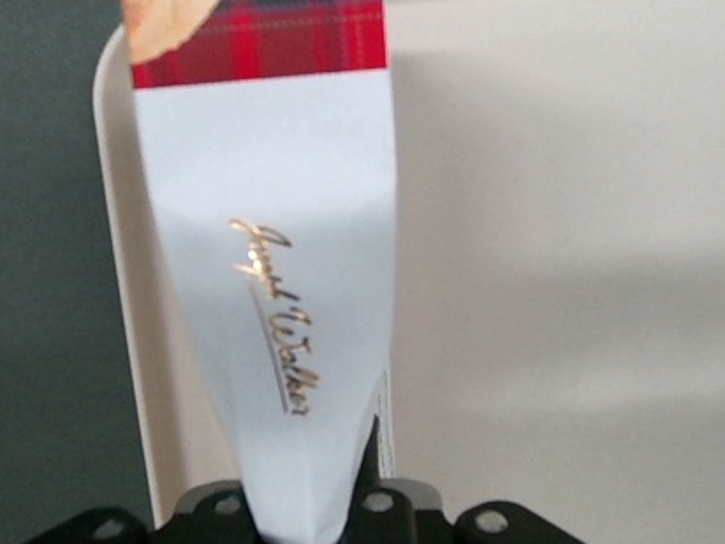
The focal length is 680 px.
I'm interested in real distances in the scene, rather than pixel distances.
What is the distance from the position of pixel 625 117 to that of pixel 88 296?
195mm

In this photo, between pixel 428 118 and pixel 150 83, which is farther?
pixel 428 118

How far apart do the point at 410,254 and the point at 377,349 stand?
11.9cm

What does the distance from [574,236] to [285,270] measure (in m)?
0.151

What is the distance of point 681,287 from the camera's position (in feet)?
0.783

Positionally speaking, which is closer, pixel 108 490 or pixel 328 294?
pixel 328 294

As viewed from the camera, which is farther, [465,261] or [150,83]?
[465,261]

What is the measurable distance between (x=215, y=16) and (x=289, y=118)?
2.0cm

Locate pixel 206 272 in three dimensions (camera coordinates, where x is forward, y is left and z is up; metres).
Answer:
(0.113, 0.026, 0.000)

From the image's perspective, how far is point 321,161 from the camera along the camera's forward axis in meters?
0.110

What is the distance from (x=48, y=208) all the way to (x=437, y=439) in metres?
0.158

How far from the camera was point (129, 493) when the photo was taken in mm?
254

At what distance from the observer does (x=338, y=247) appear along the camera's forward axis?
0.113 m

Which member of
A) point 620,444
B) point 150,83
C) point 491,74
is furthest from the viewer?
point 620,444

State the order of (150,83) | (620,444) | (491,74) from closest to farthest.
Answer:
(150,83) < (491,74) < (620,444)

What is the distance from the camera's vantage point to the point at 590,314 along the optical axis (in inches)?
9.47

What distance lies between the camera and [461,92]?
0.741ft

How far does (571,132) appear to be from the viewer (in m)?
0.229

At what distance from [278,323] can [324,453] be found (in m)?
0.023

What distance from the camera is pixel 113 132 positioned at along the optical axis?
222mm

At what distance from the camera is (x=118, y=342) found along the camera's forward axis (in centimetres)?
24.3

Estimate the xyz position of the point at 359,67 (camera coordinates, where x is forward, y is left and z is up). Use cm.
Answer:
(10.8, 0.0, 3.3)

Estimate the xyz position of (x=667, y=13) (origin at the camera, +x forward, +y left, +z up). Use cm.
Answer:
(22.1, -10.2, 8.7)
